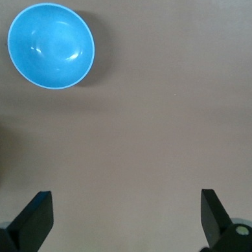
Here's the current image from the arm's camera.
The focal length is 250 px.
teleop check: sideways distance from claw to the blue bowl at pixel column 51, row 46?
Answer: Left: 0.151 m
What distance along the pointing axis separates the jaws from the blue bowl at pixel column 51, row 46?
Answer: 0.284 m
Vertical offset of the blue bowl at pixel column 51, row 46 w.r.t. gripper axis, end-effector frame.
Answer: Up: 0.131 m
